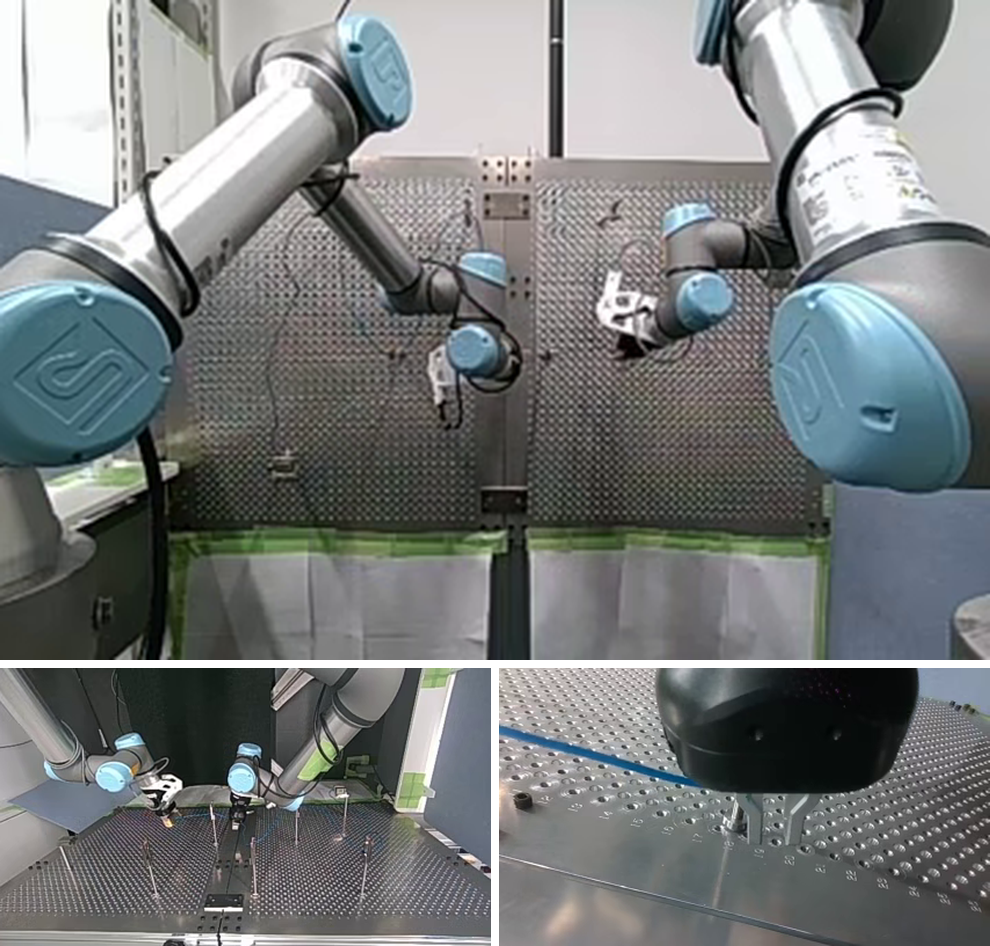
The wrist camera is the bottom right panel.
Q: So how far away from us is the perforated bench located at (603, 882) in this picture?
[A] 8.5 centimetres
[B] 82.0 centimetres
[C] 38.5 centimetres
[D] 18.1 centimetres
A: D
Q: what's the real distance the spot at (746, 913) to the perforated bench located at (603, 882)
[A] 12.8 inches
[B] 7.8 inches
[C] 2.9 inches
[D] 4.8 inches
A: C
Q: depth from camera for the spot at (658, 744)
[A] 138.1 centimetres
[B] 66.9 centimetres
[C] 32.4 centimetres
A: C
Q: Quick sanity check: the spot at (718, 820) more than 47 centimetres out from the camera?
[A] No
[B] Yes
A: A
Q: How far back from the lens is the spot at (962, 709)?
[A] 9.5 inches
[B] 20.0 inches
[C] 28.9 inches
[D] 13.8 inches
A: C
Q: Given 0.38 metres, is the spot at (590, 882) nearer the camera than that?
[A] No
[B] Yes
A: B
